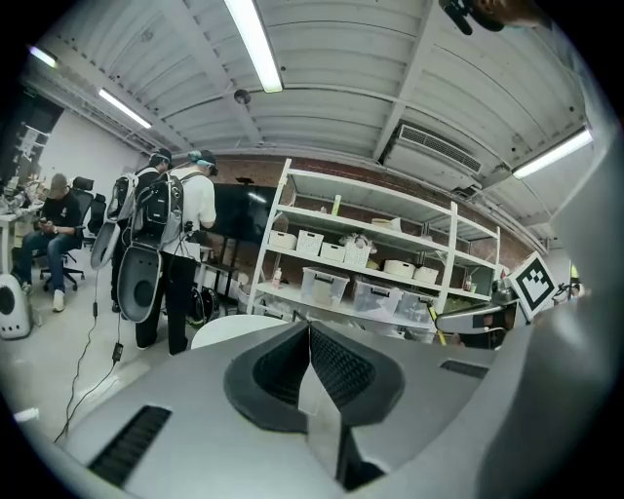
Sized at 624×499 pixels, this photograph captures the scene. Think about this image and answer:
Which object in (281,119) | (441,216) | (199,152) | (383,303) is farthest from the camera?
(281,119)

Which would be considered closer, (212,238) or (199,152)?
(199,152)

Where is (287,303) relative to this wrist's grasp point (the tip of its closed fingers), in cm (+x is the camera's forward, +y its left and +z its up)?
(153.7, 25.5, -55.1)

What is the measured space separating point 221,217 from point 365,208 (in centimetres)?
193.0

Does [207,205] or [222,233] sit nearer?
[207,205]

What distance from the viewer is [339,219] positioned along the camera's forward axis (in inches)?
53.67

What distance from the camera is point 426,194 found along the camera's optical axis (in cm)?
190.3

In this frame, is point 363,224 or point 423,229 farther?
point 423,229

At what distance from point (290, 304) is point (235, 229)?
1.125m

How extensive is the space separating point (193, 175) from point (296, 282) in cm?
167.4

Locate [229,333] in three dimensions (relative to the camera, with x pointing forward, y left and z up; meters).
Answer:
(0.494, 0.309, -0.323)

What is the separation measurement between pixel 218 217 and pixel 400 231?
217.7 centimetres

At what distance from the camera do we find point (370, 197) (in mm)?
1582

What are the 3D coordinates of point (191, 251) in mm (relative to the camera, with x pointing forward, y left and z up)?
(840, 788, -1)

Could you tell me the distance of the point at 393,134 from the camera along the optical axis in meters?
1.442

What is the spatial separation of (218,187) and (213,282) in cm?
146.4

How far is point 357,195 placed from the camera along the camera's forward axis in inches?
64.62

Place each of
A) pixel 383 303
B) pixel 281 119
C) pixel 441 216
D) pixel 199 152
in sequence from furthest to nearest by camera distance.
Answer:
pixel 281 119 > pixel 441 216 > pixel 383 303 > pixel 199 152

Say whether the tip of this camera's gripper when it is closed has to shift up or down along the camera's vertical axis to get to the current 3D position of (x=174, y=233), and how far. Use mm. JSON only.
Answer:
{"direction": "up", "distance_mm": 163}

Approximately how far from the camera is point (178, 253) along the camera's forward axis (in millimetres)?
749

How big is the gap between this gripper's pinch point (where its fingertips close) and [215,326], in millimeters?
592

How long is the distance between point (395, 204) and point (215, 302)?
2.311 meters

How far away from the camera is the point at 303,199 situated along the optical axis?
2.066m

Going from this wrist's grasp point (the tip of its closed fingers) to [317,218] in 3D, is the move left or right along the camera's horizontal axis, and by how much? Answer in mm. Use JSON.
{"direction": "right", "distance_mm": 84}

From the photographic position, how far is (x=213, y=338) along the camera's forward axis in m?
0.423

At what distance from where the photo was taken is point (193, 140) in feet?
7.751

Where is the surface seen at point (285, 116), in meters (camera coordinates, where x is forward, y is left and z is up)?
(1.701, 0.342, 2.005)
